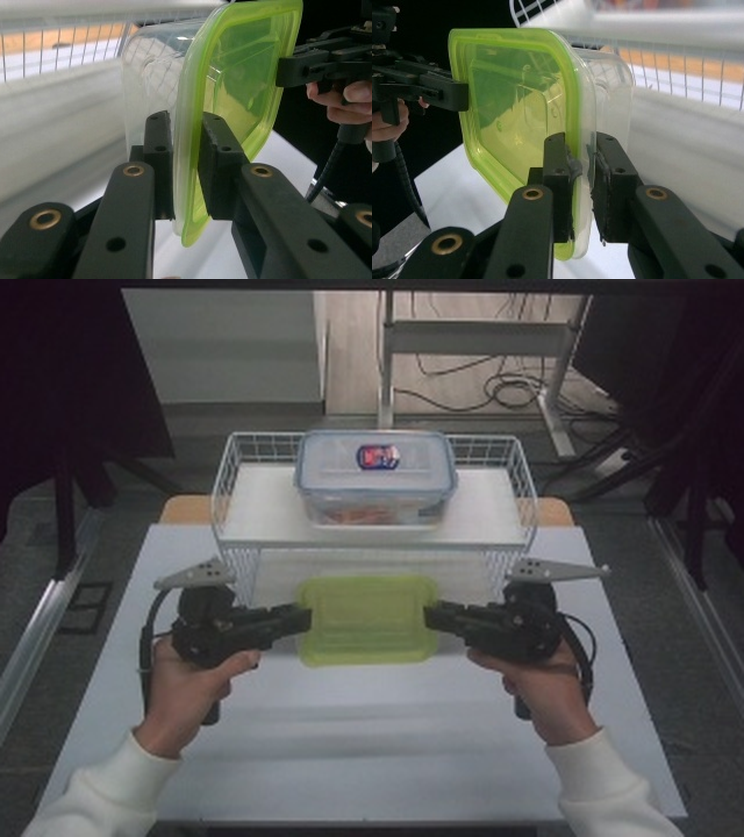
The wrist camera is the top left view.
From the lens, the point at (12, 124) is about 11.4 in away.
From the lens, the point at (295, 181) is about 19.3 in away.
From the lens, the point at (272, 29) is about 7.2 in away.
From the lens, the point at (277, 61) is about 7.9 in away.
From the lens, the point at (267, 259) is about 2.4 in away.
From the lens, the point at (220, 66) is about 6.9 in away.
